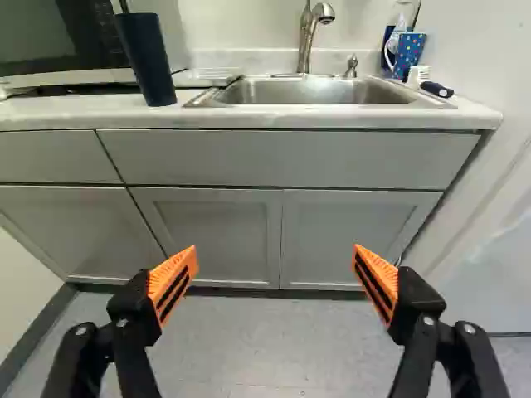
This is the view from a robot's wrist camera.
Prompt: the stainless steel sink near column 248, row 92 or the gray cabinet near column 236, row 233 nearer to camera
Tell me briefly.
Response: The gray cabinet is closer to the camera.

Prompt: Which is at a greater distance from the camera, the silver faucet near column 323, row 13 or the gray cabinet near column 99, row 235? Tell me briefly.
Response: The gray cabinet, by depth.

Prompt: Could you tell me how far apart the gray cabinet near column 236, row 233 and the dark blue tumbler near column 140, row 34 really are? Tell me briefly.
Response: I get 54.5 centimetres.

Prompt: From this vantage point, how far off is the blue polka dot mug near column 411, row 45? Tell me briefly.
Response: The camera is 66.5 centimetres from the blue polka dot mug near column 411, row 45.

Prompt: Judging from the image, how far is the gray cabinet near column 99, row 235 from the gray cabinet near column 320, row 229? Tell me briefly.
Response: Roughly 79.5 centimetres in a straight line.

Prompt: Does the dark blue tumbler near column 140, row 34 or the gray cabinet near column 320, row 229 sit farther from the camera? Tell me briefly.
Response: The gray cabinet is further.

